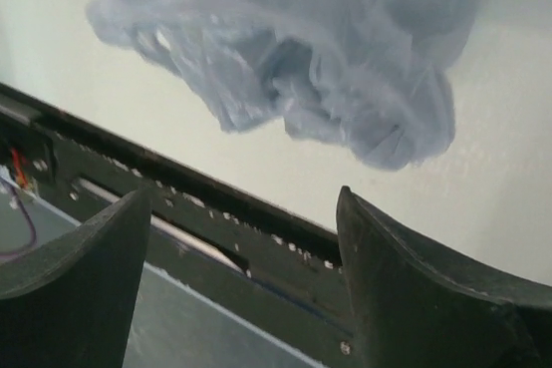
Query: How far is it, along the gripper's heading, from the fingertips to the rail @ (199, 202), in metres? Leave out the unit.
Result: 0.137
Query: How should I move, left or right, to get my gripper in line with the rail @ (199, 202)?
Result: left
